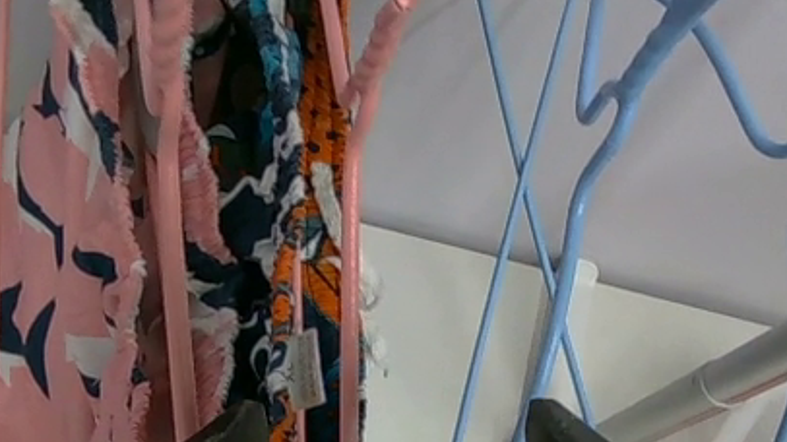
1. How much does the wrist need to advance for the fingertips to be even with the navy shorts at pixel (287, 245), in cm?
8.7 centimeters
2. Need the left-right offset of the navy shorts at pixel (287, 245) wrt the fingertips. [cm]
left by 3.1 centimeters
